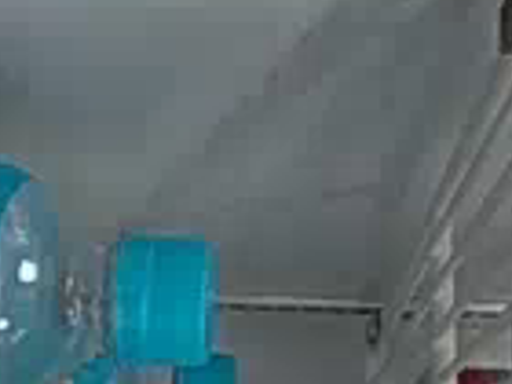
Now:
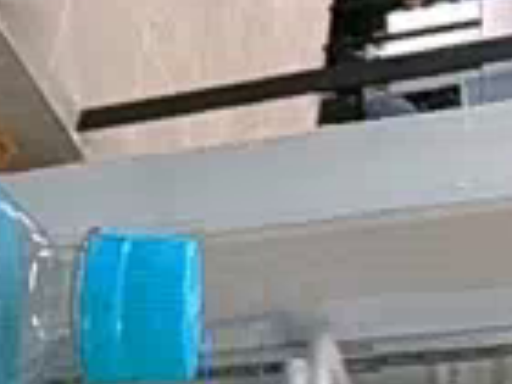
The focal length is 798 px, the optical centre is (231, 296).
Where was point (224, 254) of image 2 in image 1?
out of view
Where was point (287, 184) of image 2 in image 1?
out of view
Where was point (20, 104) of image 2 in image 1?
out of view
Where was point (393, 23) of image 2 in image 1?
out of view
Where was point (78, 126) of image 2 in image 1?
out of view
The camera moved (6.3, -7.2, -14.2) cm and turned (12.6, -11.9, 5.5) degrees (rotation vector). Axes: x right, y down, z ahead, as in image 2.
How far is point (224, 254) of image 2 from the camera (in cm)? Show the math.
Match in image 1: out of view, so can't triangulate
Depth ≈ 26.3 cm
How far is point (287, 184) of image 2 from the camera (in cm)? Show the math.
Match in image 1: out of view, so can't triangulate
Depth ≈ 25.8 cm
